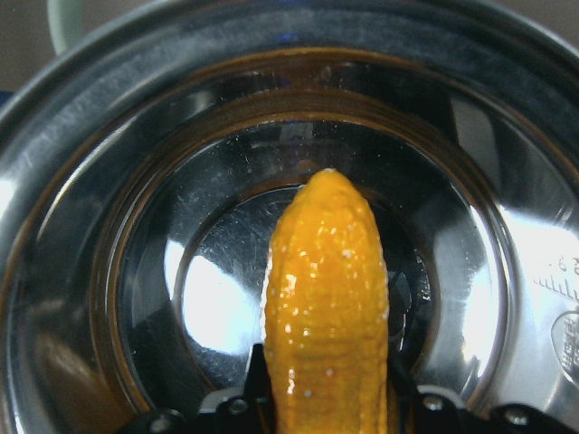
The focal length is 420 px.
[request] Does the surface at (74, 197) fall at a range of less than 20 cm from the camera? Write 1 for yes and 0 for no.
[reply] 1
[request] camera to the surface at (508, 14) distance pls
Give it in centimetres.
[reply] about 11.2 cm
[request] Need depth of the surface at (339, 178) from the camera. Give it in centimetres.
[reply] about 14.7 cm
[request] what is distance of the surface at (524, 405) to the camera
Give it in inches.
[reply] about 4.3 in
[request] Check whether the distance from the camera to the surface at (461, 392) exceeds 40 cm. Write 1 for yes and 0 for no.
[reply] 0
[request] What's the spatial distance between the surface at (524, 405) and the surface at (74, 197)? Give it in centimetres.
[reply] about 15.1 cm
